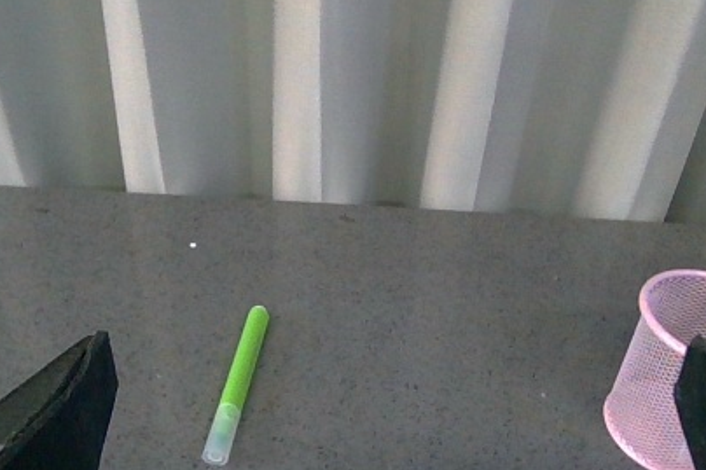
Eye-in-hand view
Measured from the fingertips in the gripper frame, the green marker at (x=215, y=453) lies 7.5 centimetres left, 26.0 centimetres down and 21.3 centimetres forward.
